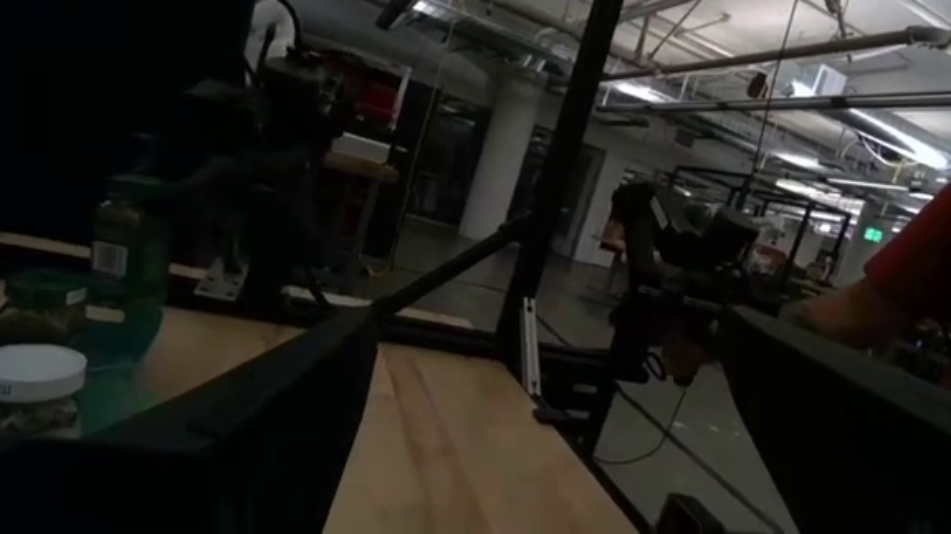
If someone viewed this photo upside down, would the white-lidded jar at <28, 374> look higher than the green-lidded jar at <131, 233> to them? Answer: yes
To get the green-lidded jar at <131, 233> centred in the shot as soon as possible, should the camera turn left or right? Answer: left
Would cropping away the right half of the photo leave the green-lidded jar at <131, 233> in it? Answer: yes
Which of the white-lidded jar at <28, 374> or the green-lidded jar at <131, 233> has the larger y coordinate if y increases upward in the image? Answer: the green-lidded jar
